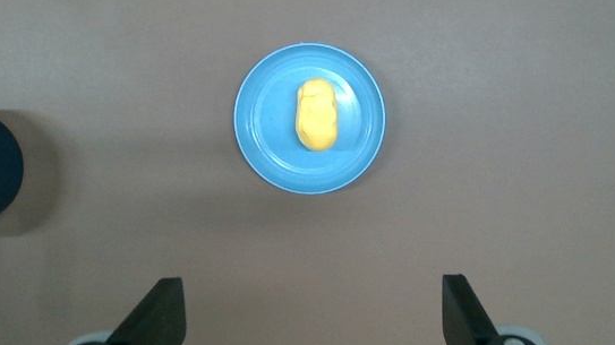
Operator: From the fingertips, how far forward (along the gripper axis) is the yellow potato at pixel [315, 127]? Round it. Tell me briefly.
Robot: About 38 centimetres.
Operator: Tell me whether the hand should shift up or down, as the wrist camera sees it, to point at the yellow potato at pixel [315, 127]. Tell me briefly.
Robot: Up, in the camera frame.
